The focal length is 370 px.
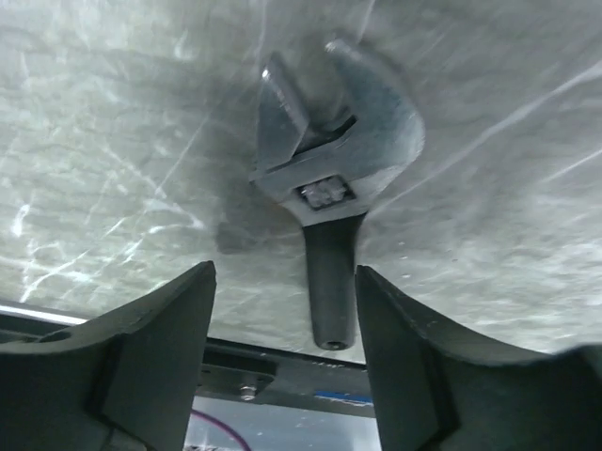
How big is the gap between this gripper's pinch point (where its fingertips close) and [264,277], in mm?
28

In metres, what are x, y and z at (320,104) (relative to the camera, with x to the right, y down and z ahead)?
(0.006, -0.033, 0.099)

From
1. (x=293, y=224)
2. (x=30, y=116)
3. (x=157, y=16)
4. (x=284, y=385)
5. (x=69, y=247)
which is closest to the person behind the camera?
(x=157, y=16)

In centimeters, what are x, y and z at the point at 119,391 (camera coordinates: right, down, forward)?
(-3.5, 3.2, 7.1)

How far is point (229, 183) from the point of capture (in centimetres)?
12.5

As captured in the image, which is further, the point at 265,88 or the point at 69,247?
the point at 69,247

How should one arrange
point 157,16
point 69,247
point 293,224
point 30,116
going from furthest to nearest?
point 69,247, point 293,224, point 30,116, point 157,16

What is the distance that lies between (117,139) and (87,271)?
3.71 inches

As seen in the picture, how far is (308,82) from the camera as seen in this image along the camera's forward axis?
0.094 meters

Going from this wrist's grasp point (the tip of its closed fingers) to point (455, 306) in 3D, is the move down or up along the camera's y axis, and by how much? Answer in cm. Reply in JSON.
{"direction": "down", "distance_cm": 2.3}

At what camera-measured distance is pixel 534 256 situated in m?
0.149

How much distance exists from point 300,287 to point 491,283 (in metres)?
0.088

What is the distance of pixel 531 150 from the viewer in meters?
0.108

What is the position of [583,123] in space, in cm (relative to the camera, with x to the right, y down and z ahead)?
(7.8, -2.9, 10.0)

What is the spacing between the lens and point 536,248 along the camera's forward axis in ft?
0.476

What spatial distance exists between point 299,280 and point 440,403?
0.117 m

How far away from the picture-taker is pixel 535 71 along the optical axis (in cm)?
8.9

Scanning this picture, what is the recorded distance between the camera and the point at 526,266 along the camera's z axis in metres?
0.155

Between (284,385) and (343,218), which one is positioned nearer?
(343,218)

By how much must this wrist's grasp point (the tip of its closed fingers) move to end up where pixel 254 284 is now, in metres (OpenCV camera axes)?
(-0.016, 0.010, 0.030)

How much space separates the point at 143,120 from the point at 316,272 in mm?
91

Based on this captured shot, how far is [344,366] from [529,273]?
15.1cm

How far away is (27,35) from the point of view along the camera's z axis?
0.088 m

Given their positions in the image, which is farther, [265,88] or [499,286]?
[499,286]

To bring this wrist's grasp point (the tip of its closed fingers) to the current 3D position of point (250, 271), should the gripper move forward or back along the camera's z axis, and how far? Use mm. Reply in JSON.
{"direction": "forward", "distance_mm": 21}

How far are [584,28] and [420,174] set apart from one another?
5.1 centimetres

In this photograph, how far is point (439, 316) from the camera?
9.3cm
